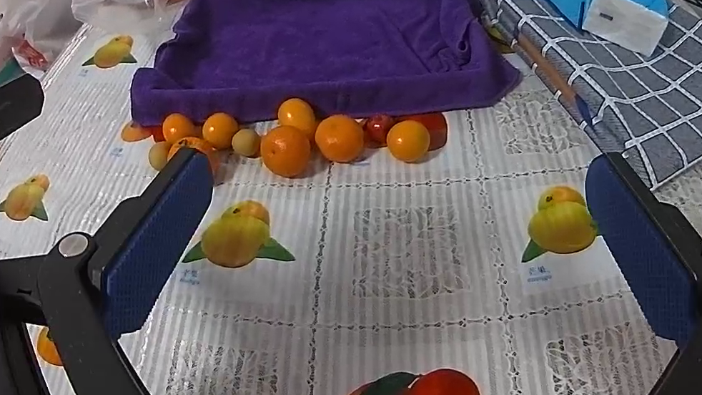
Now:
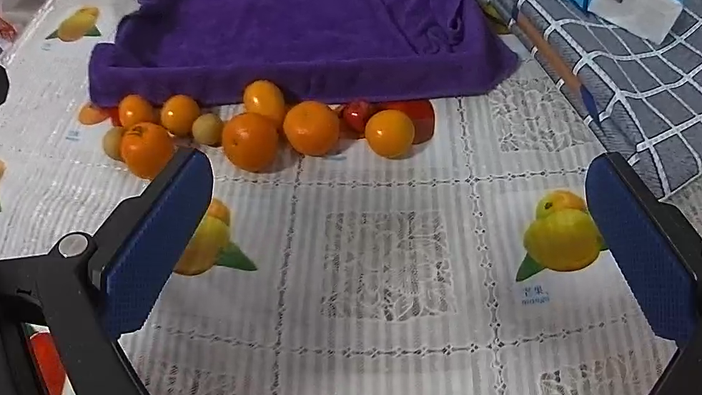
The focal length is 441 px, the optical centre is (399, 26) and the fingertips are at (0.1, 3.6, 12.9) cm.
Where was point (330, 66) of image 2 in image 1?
[353, 85]
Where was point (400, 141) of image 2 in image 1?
[417, 147]
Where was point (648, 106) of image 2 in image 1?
[636, 110]
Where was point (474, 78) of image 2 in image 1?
[481, 92]
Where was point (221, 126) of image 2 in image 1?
[258, 139]
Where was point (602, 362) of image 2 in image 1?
[601, 332]
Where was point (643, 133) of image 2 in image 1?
[631, 133]
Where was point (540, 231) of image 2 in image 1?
[542, 220]
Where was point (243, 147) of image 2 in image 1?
[280, 156]
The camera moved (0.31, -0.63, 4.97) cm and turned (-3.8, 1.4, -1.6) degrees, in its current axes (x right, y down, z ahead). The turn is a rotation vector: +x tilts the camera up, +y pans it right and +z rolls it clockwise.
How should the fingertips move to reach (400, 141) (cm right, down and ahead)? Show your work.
In image 1: (417, 147)
Lens distortion: small
Without the rotation = (417, 147) rotated by (3.8, -1.4, 1.6) degrees = (403, 116)
Shift in y = 116 − 141 = -25 px
Pixels from centre = 116 − 26 = 90 px
Depth = (focal length × move down − pixels from centre × move ahead) / shift = (441 × (-0.63) − 90 × 4.97) / (-25) = (-277.83 − 447.3) / (-25) = -725.13 / (-25) = 29.0 cm
Right of the camera ≈ 0.0 cm
Down from the camera ≈ 7.7 cm
Offset = (right, down, depth) − fingertips = (0.0, 7.7, 29.0) − (0.1, 3.6, 12.9) = (-0.1, 4.1, 16.1) cm
If I closed now, would that point be between the fingertips? no
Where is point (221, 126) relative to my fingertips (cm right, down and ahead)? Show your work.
In image 1: (258, 139)
Lens distortion: too large to triangulate
Depth ≈ 31.3 cm
Right of the camera ≈ -13.6 cm
Down from the camera ≈ 7.6 cm
Offset = (right, down, depth) − fingertips = (-13.6, 7.6, 31.3) − (0.1, 3.6, 12.9) = (-13.7, 4.0, 18.4) cm
If I closed now, would that point be between the fingertips? no
